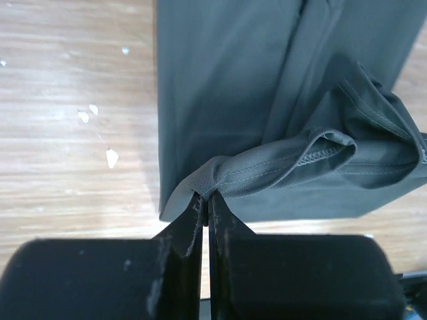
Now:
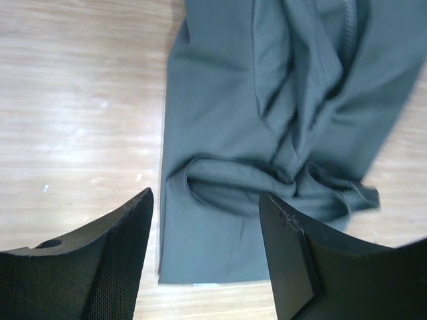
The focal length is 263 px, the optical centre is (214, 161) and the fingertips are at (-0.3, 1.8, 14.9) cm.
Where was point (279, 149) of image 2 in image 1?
[300, 18]
